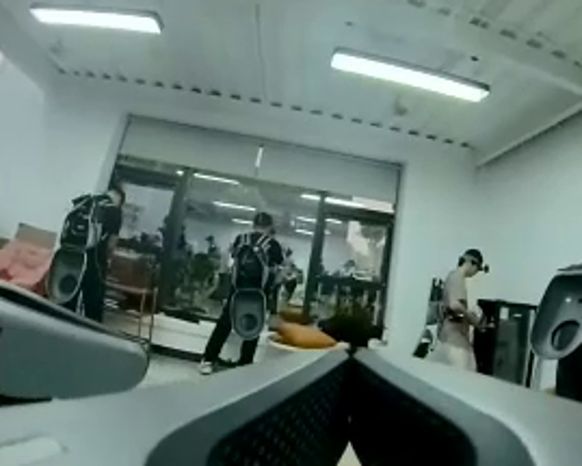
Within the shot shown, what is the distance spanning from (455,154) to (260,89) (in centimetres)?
230.4

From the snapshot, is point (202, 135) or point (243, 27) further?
point (202, 135)

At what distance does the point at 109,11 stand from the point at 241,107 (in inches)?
71.77

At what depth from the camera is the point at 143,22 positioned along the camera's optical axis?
1.882 m

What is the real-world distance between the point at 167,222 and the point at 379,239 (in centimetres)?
240.9

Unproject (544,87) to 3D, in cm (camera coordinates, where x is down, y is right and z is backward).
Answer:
(-112.0, 196.7, -192.6)

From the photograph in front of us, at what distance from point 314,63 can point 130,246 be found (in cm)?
281.7

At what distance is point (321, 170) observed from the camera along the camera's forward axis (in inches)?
144.21

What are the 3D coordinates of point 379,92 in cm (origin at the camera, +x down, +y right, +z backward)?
(-127.5, 78.0, -270.4)

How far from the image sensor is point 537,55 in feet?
5.166

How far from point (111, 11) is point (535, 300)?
3.908 metres

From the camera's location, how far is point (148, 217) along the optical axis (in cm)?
372.1

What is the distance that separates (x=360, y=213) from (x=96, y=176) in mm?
3025

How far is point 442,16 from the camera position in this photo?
62.94 inches

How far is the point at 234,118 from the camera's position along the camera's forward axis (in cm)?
353.6

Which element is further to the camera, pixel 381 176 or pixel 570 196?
pixel 381 176

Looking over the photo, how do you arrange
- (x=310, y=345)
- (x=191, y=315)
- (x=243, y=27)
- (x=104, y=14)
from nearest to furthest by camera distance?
1. (x=104, y=14)
2. (x=243, y=27)
3. (x=310, y=345)
4. (x=191, y=315)

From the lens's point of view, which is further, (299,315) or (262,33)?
(299,315)

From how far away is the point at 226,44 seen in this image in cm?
246.2

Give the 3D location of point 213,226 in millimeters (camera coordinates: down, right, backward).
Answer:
(-65, -872, -3697)

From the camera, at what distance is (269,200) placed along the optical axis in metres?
3.680

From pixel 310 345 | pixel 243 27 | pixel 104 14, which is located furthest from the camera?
pixel 310 345

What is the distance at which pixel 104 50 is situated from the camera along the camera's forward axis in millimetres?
2848
